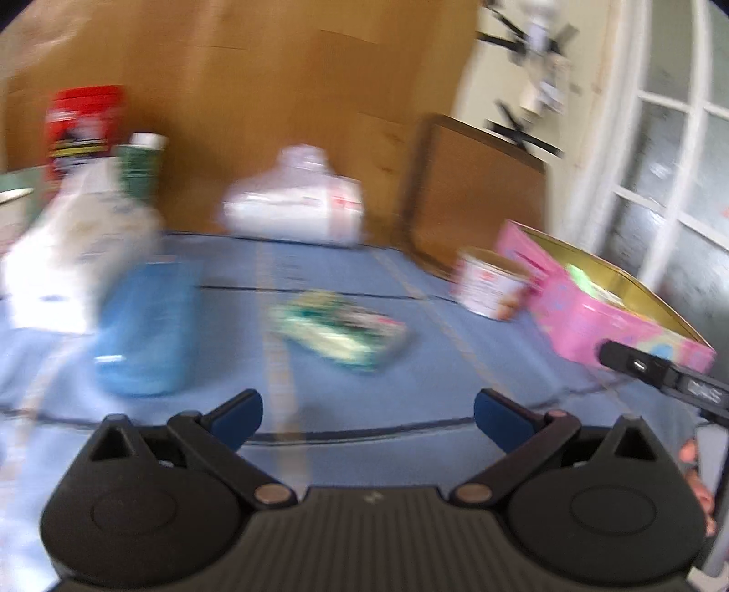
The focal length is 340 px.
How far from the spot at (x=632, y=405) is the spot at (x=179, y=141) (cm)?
Approx. 63.4 cm.
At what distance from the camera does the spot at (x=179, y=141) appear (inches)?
Approx. 14.6 in.
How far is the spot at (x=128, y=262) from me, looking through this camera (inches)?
Approx. 8.6 in.
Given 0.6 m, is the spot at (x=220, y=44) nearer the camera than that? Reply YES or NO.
YES.
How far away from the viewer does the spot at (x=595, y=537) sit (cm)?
Approx. 3.8 cm.
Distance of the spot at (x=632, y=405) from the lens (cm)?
Approx. 25.8 cm.
